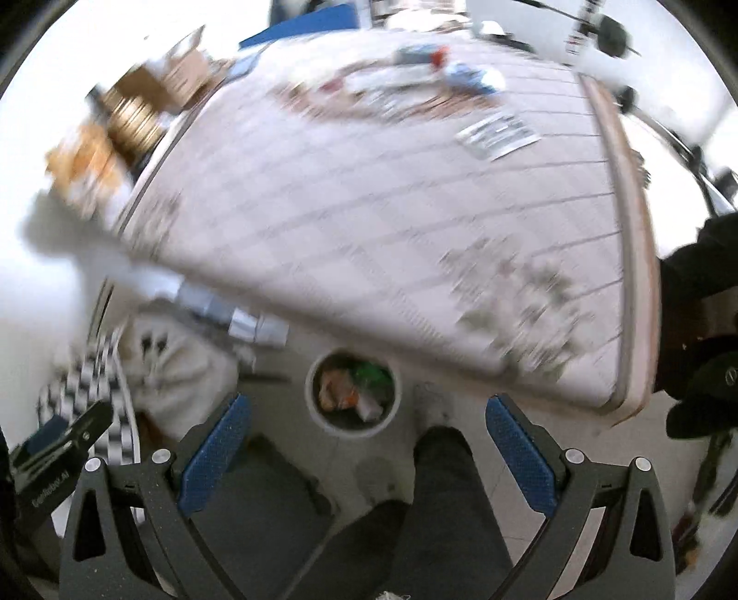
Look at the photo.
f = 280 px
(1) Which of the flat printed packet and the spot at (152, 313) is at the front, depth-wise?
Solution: The flat printed packet.
